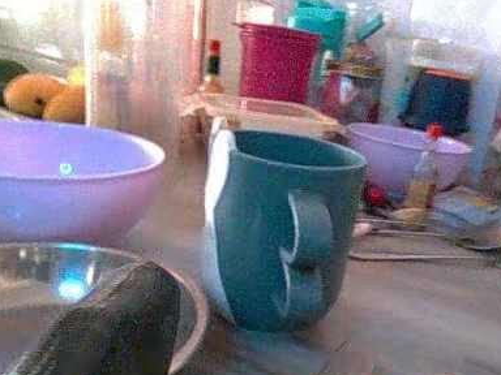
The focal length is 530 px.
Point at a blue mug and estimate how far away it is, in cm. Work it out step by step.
Location: (281, 193)
Edges: (204, 223), (349, 242)
Size in the image = sqrt((349 - 204)^2 + (242 - 223)^2) = 146 px
Actual size: about 6.8 cm
Distance from the camera = focal length * actual size / size in the image = 530 * 6.8 / 146 = 24.7 cm
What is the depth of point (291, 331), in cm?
26.4
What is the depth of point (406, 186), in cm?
52.0
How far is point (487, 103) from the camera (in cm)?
69.2
